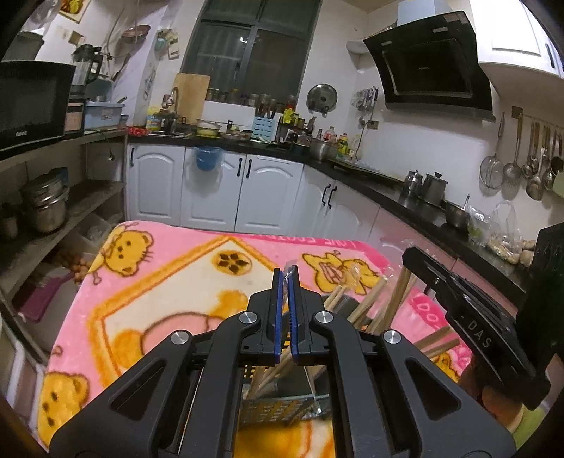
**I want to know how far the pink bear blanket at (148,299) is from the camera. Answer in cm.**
~30.6 cm.

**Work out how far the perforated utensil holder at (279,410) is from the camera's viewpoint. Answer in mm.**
~142 mm.

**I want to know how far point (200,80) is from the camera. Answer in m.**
~1.476 m.

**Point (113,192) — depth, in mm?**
~1036 mm.

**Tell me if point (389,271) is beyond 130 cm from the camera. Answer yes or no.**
No.

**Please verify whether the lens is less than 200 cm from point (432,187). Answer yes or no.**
Yes.

